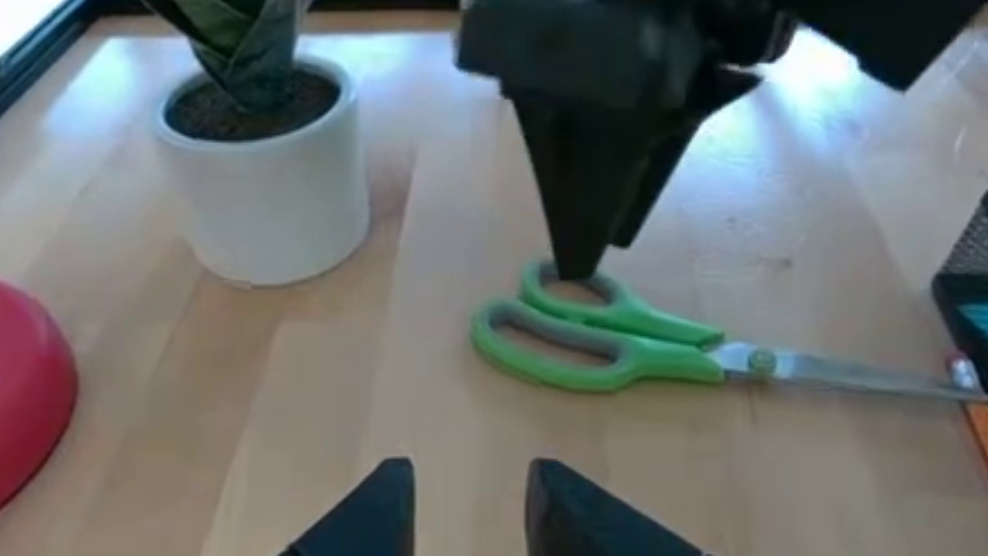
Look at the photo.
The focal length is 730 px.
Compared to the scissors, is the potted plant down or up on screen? Up.
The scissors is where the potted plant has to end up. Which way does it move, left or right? Right.
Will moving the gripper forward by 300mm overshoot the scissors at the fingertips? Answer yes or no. Yes.
